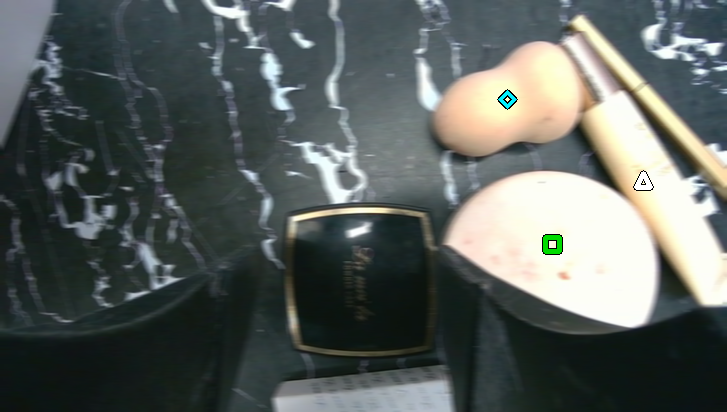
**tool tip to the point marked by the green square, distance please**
I estimate 8.5 centimetres.

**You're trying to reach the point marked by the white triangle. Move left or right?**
My answer: right.

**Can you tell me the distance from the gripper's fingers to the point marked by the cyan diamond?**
8.5 centimetres away.

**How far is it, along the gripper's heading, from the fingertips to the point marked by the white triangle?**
1.9 centimetres forward.

